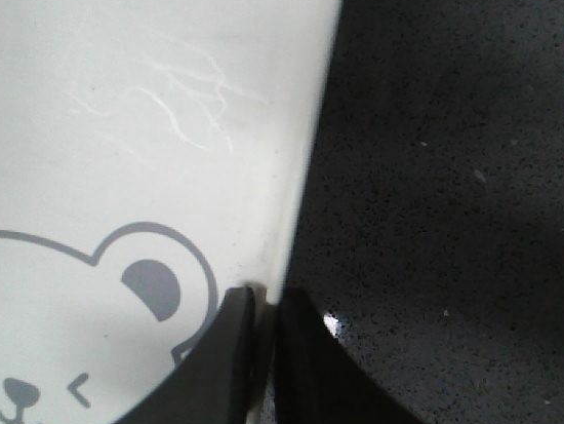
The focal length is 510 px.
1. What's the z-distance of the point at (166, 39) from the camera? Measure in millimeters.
approx. 123 mm
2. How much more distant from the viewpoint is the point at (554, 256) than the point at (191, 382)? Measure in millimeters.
approx. 159 mm
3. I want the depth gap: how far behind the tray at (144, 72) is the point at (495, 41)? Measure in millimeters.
approx. 122 mm
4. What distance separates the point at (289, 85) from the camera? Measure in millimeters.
approx. 121 mm
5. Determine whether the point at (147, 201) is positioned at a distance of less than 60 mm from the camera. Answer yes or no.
no
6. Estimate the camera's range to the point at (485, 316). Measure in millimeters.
approx. 241 mm
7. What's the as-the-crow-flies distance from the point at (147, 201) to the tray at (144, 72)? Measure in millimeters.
approx. 32 mm
